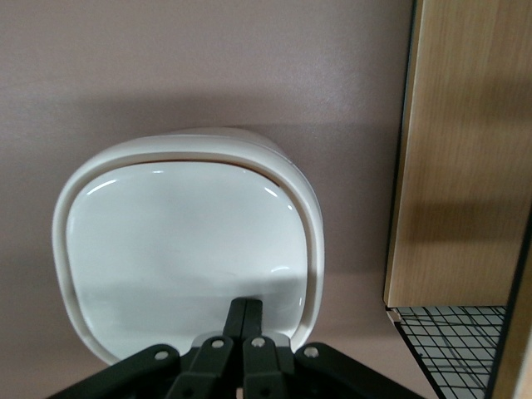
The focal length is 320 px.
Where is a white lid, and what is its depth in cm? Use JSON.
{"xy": [178, 224], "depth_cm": 14.5}
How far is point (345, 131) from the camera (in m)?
0.273
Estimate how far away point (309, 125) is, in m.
0.271
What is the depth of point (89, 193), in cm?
14.1
